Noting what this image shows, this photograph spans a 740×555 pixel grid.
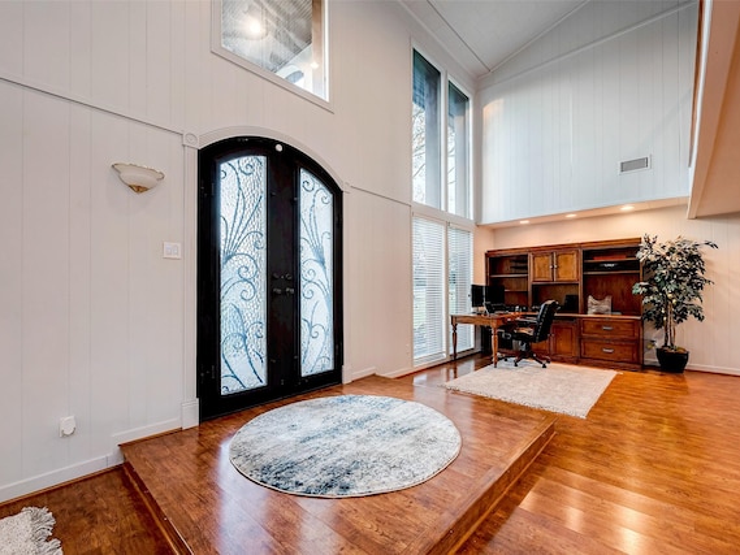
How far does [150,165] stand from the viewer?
2552mm

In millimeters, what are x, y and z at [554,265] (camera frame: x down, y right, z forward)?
(-201, 3166, 6057)

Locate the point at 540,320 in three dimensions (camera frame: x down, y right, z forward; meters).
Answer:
(0.61, 2.42, 5.02)

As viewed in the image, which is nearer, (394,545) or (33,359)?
(394,545)

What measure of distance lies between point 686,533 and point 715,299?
486 centimetres

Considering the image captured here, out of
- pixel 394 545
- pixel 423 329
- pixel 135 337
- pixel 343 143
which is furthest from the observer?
pixel 423 329

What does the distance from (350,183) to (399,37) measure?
249cm

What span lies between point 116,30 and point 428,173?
422cm

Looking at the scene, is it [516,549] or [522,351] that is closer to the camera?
[516,549]

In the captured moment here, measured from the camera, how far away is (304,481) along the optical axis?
1.90m

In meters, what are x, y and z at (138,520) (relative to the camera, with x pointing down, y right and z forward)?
(1.28, -1.22, 1.82)

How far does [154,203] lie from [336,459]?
87.1 inches

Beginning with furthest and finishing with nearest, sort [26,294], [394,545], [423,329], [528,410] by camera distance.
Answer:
[423,329], [528,410], [26,294], [394,545]

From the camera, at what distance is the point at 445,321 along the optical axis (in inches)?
225

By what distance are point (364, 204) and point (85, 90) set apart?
2.74m

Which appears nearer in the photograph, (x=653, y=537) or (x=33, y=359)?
(x=653, y=537)

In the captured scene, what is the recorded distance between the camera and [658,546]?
165 cm

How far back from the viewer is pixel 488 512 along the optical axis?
6.15ft

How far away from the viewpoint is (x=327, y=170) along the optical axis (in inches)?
150

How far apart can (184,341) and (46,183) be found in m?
1.34

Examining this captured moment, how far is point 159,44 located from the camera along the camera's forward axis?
2622mm

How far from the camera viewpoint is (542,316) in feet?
16.4

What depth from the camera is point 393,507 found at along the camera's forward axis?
1705 mm
